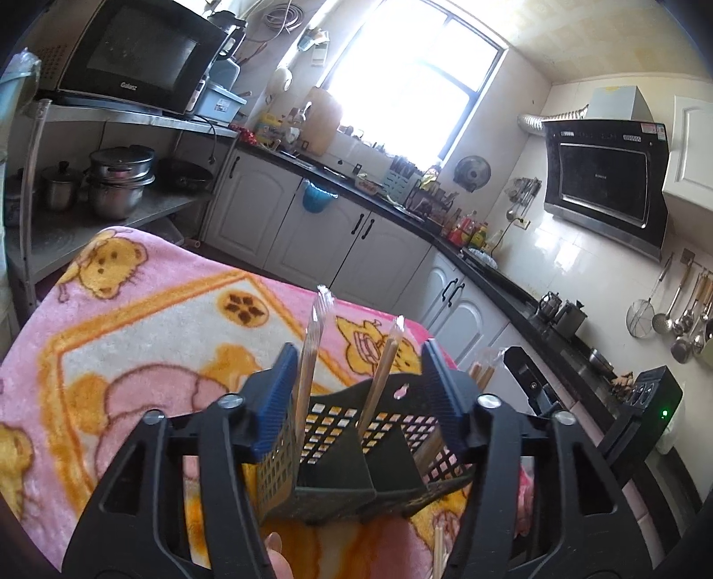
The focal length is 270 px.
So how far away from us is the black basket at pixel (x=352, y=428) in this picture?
I'd say 20.3 cm.
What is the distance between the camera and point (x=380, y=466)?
21.7 cm or so.
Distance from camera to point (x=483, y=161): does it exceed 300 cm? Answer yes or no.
no
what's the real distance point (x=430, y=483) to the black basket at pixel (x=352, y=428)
Roughly 8.2 cm.
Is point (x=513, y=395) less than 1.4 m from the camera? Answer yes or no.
yes
